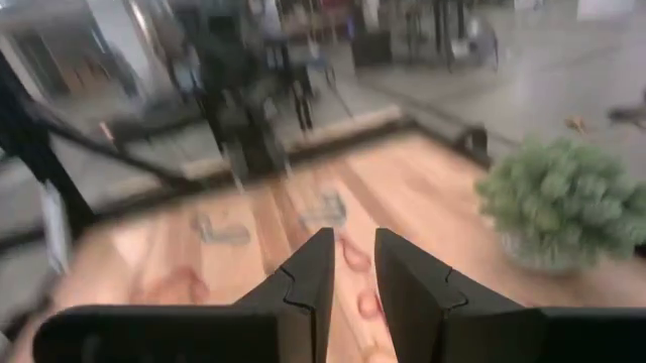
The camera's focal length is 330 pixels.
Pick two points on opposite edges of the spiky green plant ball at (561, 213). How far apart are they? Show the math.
Actual span ≈ 12.4 cm
Opposite edges: (561, 139), (561, 263)
Apparent span = 263 - 139 = 124 px
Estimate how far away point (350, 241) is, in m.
0.47
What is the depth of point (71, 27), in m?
3.32
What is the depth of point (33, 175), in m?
0.57
